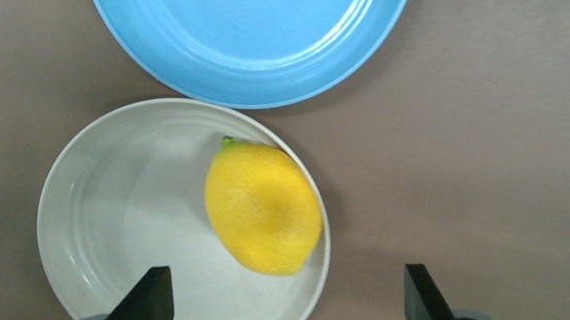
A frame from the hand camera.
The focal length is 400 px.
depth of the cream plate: 27.0 centimeters
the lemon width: 7.0 centimeters
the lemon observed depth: 21.8 centimeters
